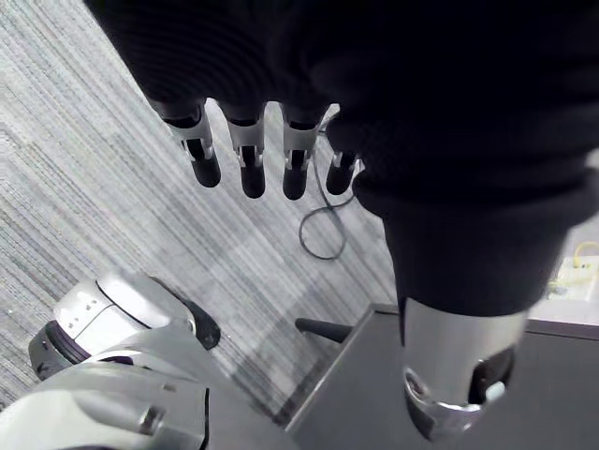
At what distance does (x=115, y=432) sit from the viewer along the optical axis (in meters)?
0.091

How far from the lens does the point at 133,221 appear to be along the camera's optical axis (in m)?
0.518

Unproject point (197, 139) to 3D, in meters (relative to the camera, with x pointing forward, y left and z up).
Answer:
(0.140, 0.054, 0.046)

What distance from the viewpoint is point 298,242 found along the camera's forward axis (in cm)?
66.7

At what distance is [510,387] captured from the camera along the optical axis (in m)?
0.241

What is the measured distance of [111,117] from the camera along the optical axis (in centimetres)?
51.3

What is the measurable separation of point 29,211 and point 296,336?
1.772 feet

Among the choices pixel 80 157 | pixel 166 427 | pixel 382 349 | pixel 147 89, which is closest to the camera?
pixel 147 89

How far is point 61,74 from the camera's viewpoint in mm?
483

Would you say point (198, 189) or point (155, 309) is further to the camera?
point (198, 189)

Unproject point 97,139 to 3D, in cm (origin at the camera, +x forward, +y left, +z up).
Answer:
(50.2, 37.0, 16.6)

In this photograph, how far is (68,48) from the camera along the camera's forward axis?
489 mm

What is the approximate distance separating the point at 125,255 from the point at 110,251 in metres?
0.024

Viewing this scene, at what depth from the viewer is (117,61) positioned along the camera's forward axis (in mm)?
520

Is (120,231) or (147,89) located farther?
(120,231)

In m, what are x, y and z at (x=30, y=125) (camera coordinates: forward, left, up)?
(0.462, 0.456, 0.177)

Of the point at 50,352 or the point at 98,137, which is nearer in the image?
the point at 50,352

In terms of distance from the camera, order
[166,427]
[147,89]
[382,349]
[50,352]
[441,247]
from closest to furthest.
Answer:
[441,247] < [147,89] < [166,427] < [50,352] < [382,349]

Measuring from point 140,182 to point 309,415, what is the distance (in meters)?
0.483

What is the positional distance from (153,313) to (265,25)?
0.913 feet

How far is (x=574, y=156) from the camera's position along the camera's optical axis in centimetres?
4.1

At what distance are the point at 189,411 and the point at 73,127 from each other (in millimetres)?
573

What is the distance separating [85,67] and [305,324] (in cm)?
63.6
